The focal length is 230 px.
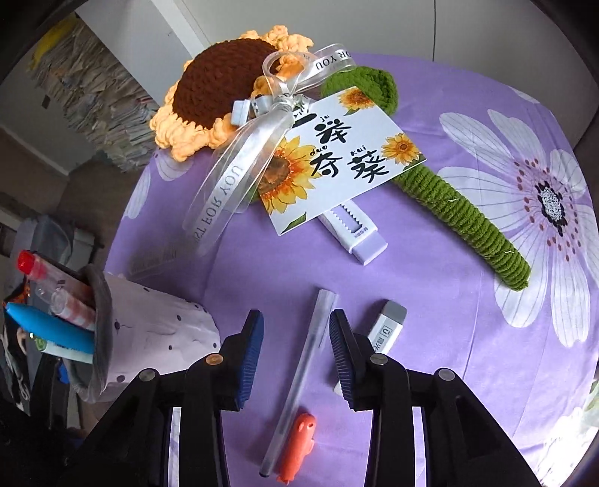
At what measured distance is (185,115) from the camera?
0.611ft

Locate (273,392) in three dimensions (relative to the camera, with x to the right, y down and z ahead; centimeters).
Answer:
(-1.7, 9.2, 13.6)

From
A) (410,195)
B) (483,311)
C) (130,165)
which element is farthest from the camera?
(130,165)

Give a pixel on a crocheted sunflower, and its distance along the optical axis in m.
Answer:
(224, 86), 0.163 m

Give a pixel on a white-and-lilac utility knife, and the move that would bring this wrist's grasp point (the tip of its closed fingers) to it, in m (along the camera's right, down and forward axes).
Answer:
(356, 235), offset (0.035, -0.049, 0.010)

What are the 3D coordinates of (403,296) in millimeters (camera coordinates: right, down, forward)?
(67, 26, 134)

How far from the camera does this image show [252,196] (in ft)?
0.504

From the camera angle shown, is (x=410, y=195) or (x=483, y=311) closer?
(x=483, y=311)

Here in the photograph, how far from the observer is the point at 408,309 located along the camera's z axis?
0.430 ft

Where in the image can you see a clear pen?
(303, 370)

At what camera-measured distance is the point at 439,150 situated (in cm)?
15.4

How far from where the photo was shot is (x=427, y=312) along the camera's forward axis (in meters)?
0.127

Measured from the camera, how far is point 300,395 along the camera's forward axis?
0.431 feet

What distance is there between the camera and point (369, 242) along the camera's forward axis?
0.454 ft

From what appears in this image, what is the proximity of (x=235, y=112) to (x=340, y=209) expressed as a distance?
117 millimetres

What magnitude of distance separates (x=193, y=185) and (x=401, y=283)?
210 millimetres

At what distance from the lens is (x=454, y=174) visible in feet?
0.477

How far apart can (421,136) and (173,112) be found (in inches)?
10.18

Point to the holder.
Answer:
[149,333]

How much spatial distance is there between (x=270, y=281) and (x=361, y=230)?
7.1 cm

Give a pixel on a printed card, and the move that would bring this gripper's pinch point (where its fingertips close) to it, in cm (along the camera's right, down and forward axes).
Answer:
[337,157], offset (2.5, -10.1, 1.2)

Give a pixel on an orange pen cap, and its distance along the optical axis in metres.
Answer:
(297, 445), 0.113 metres
